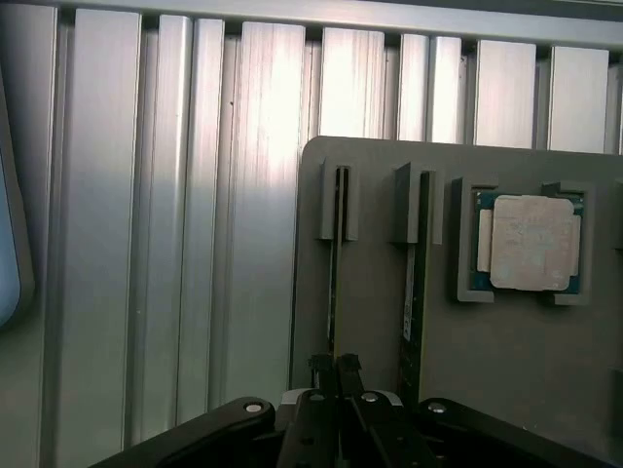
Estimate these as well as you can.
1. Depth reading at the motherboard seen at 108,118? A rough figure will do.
I can't find the motherboard in this picture.
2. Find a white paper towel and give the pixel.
I don't see any white paper towel in this image.
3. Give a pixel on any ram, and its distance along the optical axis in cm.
336,263, 17 cm
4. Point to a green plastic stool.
The camera can't see the green plastic stool from here.
